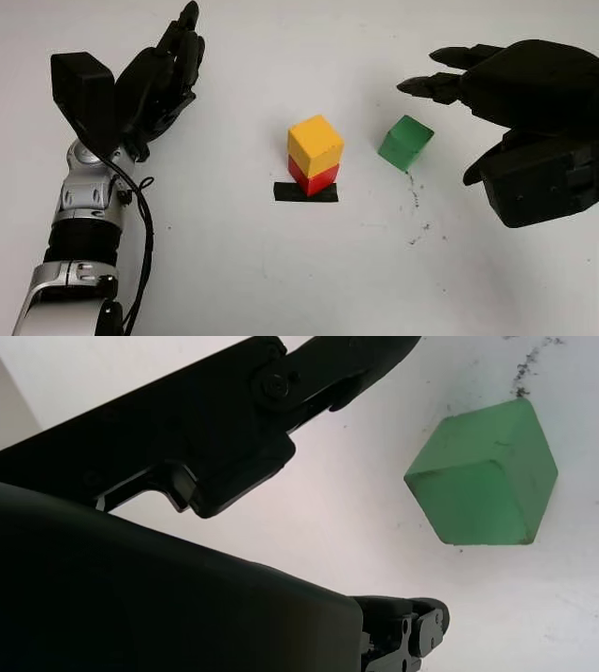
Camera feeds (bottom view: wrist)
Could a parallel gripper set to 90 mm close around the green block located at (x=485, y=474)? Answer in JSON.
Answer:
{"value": true}
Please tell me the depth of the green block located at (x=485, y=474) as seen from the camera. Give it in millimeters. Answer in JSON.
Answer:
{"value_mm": 172}
